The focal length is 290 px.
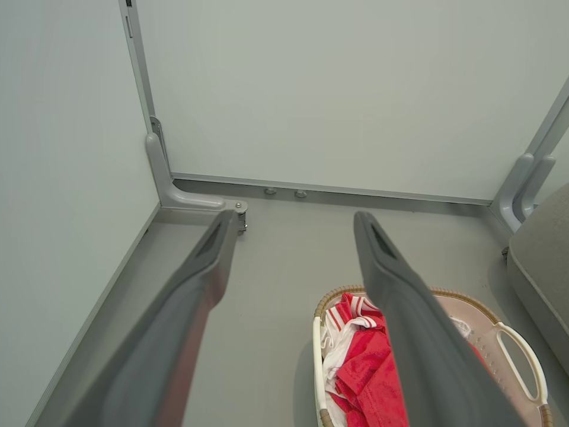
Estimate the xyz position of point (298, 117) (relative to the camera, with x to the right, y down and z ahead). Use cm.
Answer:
(3.6, -24.0, 72.8)

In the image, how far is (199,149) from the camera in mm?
789

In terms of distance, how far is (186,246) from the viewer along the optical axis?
2.417 feet

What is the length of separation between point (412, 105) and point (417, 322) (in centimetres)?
74.4

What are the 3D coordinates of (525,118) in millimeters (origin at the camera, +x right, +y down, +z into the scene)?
(608, -241, 704)

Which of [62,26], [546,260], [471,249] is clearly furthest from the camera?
[471,249]

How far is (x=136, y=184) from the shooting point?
614 mm

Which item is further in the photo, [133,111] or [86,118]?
[133,111]

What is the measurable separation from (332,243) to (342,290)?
313 mm

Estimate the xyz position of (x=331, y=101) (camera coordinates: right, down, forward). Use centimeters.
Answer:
(11.3, -27.1, 70.2)

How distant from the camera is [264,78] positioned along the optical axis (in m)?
0.677

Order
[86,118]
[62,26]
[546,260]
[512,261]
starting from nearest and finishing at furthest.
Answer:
[62,26] → [86,118] → [546,260] → [512,261]

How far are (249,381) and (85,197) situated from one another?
412mm

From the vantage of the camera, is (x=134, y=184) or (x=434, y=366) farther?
(x=134, y=184)

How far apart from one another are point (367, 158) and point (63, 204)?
67.6cm

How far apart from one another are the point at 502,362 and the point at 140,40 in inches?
36.28

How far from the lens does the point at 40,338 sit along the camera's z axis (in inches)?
14.45

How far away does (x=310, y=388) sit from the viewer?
498 millimetres

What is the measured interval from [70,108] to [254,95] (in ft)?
1.311

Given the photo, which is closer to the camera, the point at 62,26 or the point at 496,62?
the point at 62,26

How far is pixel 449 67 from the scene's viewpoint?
0.648 m

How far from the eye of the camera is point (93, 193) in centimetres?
47.0

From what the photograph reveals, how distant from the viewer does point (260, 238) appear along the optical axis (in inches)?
30.97
